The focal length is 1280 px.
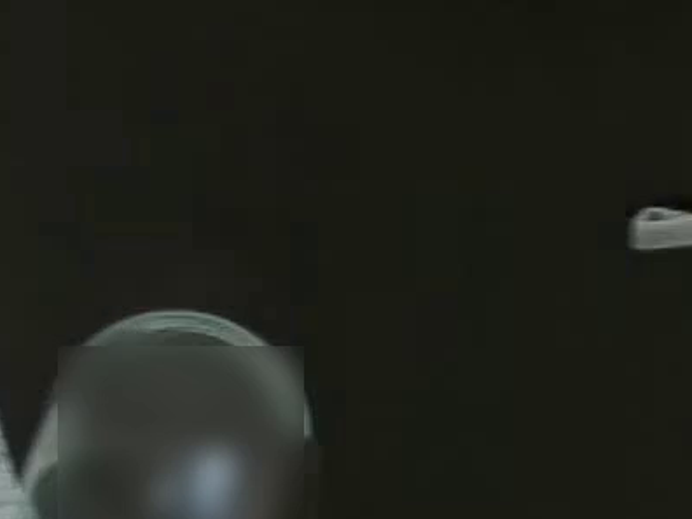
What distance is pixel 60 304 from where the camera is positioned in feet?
1.585

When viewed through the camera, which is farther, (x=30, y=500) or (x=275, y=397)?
(x=30, y=500)

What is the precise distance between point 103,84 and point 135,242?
5.7 cm

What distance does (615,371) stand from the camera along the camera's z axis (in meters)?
0.466

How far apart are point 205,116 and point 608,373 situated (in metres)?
0.172

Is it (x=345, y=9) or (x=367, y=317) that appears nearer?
(x=345, y=9)

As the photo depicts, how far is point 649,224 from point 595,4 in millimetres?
78

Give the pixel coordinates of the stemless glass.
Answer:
[180, 465]

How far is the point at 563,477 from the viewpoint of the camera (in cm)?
48.3

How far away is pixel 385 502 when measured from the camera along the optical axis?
496 millimetres

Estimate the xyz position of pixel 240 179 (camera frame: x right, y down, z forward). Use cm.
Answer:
(-3.7, -2.8, 45.7)

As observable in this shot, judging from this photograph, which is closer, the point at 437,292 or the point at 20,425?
the point at 437,292

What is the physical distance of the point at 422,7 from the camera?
16.89 inches

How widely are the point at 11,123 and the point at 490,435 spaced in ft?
0.680

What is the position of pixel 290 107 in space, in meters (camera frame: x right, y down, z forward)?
(-0.019, -0.052, 0.446)

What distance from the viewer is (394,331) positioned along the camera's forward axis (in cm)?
47.1

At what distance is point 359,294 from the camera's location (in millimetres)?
468

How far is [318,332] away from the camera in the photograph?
47.4 centimetres
